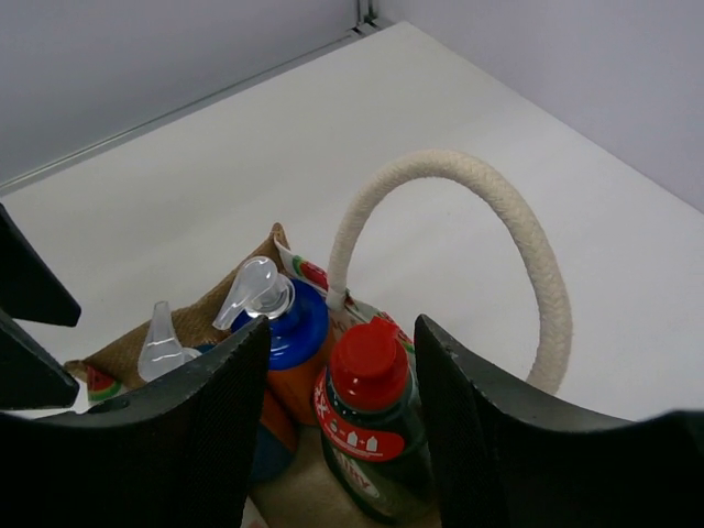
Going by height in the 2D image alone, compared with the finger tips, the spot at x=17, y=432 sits lower.
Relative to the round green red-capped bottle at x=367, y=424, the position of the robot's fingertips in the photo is higher.
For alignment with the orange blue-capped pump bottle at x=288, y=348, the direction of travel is left.
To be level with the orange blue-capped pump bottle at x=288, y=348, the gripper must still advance 3.4 cm.
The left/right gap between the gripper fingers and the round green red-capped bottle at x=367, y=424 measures 1.0 cm right.
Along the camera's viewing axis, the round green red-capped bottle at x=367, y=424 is 16.9 cm out.
